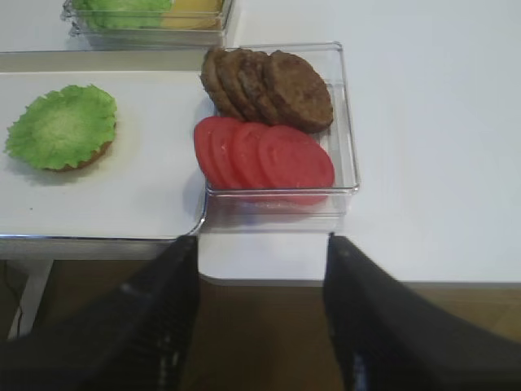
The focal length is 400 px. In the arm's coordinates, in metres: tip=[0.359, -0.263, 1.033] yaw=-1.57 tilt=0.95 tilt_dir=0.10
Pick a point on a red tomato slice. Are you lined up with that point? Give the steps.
Red tomato slice: pixel (245, 144)
Spot straight below the gripper: (298, 367)
Error right in the image ≈ -0.039 m
Error up in the image ≈ 0.182 m
Image right, in the arm's axes = (cos(yaw), sin(yaw)) = (cos(-1.57), sin(-1.57)) = (0.001, -1.000)
Image up, in the arm's axes = (-sin(yaw), cos(yaw)) = (1.000, 0.001)
Move = error right × image right + error up × image up = -0.039 × (0.001, -1.000) + 0.182 × (1.000, 0.001) = (0.182, 0.039) m
New position = tip + move = (0.359, -0.263) + (0.182, 0.039) = (0.541, -0.224) m
Distance to move = √(0.182² + 0.039²) = 0.186 m
Lined up (within 0.02 m)? 0.186 ≥ 0.02, so no
